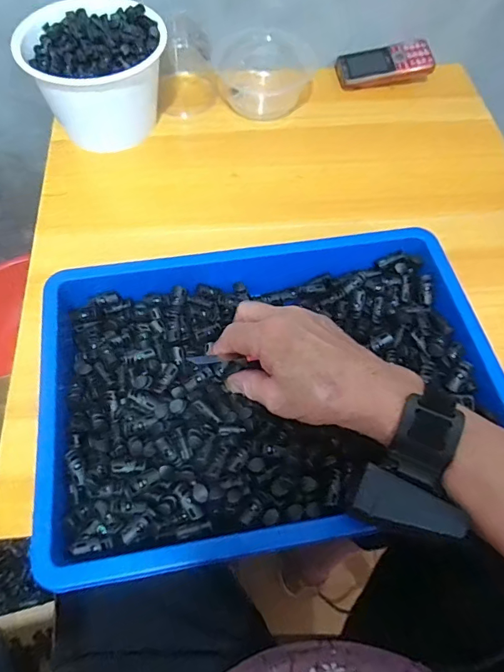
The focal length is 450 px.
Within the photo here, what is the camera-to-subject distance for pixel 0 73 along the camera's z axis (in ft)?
1.919

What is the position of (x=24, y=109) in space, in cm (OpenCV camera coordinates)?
(-34.9, -34.7, 65.2)

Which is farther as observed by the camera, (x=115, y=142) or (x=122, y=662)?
(x=115, y=142)

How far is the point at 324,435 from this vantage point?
1.167ft

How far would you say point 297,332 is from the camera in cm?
32.5

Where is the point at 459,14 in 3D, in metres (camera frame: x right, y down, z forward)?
(0.293, -0.455, 0.625)

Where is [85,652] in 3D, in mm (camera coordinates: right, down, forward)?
(-139, 263, 392)

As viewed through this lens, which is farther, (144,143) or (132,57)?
(144,143)

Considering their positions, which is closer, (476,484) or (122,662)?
(476,484)

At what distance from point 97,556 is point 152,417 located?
10.0cm

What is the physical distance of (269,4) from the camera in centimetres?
56.2

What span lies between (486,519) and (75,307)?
0.363m

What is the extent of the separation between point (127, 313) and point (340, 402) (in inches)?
8.39

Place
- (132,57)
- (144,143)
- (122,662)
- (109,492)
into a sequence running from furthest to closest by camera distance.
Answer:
(144,143)
(132,57)
(122,662)
(109,492)

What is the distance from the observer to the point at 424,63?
62.1 cm

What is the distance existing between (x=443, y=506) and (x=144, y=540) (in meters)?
0.199

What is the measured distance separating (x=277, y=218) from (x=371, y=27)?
327mm

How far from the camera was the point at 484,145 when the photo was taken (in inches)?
23.19

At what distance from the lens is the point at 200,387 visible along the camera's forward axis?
0.388 metres

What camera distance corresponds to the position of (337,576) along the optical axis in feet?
2.710

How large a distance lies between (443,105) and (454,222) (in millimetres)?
209

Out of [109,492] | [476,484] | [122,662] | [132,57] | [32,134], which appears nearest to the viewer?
[476,484]

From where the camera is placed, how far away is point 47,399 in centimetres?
34.4
